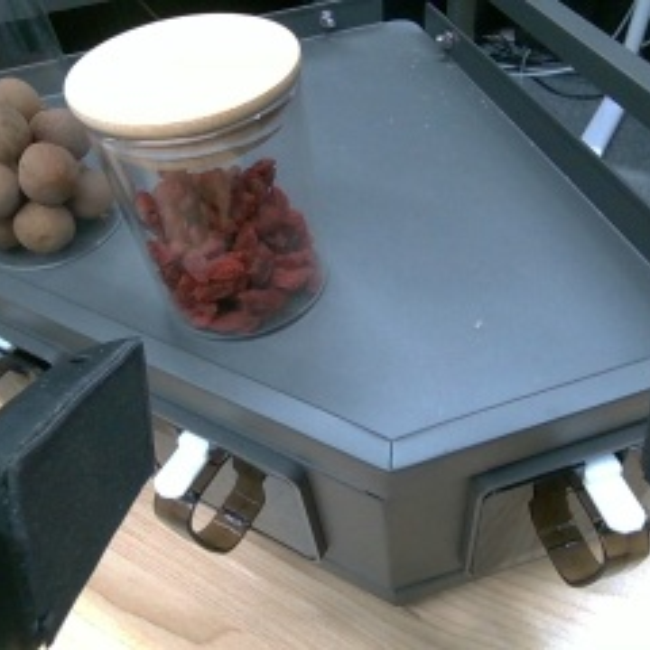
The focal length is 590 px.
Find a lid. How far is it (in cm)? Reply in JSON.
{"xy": [188, 74], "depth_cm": 16.2}
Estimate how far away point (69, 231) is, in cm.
24.3
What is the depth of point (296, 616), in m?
0.263
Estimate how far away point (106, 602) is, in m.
0.273
